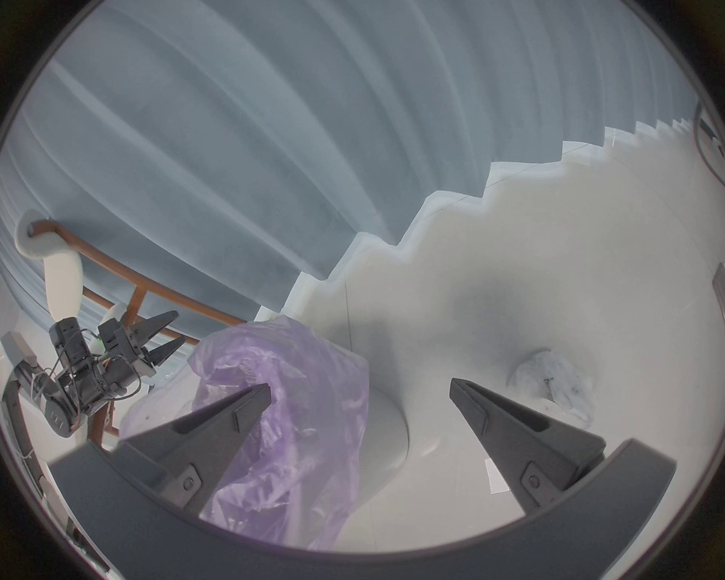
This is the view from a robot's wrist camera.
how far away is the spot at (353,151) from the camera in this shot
roughly 26.4cm

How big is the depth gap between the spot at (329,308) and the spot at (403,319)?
roughly 12.2cm

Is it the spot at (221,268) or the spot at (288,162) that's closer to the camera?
the spot at (288,162)

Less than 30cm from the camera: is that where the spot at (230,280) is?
no

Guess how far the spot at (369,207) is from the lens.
roughly 33.2cm

